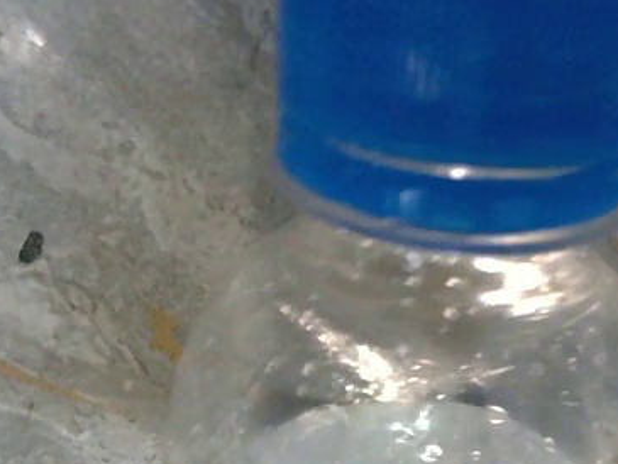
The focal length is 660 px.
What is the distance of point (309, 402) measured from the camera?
0.246 ft

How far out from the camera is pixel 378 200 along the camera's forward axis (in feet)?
0.254

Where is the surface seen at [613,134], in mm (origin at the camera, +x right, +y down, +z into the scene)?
(38, -12, 78)

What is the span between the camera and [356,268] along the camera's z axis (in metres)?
0.083

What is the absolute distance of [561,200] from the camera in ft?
0.263

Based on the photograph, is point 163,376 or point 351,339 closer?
point 351,339

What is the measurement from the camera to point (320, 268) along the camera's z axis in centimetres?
8.4

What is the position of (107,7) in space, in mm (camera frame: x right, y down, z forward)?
(-21, -24, 73)

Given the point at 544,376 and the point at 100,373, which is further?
the point at 100,373

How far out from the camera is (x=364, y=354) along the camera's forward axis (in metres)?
0.078

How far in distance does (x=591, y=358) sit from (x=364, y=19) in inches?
2.04

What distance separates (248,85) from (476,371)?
4.3 centimetres

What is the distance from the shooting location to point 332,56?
0.072 meters

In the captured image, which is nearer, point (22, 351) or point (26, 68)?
point (26, 68)

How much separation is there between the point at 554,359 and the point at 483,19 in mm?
42

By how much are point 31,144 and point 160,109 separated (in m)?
0.015

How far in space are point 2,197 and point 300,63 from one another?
0.039m

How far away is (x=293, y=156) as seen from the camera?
3.17 inches

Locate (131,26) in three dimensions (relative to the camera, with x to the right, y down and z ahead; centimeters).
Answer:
(-1.9, -2.2, 7.4)

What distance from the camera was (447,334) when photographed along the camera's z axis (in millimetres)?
79
